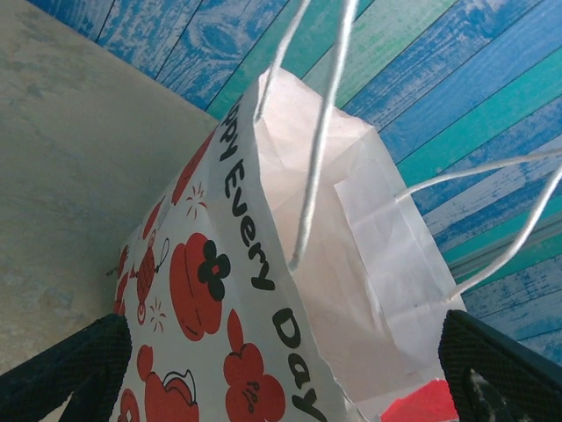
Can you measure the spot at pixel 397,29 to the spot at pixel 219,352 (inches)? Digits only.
21.3
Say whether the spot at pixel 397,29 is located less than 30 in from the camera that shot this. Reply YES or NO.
YES
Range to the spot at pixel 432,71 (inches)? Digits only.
22.7
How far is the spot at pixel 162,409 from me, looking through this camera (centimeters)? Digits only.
19.6
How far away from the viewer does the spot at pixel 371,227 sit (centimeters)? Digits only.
26.3
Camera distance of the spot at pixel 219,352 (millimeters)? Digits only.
165
